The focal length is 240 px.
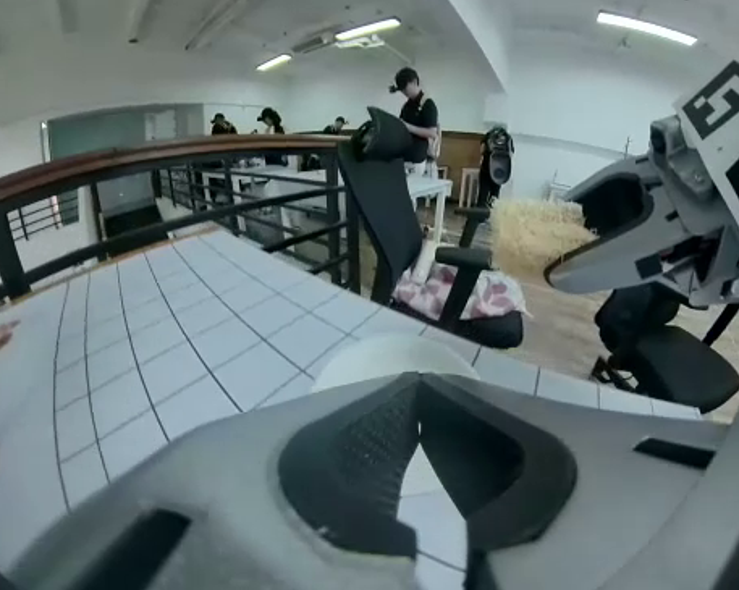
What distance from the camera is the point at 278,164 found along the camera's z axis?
7.067 feet

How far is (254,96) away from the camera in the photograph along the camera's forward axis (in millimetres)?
3033

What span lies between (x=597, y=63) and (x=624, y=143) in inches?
46.57

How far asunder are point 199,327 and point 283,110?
469.6 cm

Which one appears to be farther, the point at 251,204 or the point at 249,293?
the point at 251,204

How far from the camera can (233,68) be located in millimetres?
2578

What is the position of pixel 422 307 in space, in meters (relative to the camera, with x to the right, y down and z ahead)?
(0.165, 0.043, 0.755)

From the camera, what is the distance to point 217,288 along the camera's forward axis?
1.138ft

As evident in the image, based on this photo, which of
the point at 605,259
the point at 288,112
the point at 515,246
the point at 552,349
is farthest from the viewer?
the point at 288,112

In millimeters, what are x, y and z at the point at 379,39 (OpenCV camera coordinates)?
(-33, -2992, 1964)

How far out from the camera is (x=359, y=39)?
198.9cm

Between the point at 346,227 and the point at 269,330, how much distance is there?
874mm

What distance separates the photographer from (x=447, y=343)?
264 mm

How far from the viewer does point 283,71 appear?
10.066 ft

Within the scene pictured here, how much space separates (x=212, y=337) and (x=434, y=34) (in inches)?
153.93

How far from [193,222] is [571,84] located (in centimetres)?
412.7

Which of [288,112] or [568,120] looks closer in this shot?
[568,120]

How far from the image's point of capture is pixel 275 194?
1523 millimetres

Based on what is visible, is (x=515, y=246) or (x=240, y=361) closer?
(x=515, y=246)

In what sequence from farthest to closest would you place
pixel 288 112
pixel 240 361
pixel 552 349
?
pixel 288 112
pixel 552 349
pixel 240 361

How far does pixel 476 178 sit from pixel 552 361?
106.98 inches

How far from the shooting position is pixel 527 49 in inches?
69.17

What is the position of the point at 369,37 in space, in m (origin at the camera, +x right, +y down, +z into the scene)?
(-0.152, -2.986, 1.948)
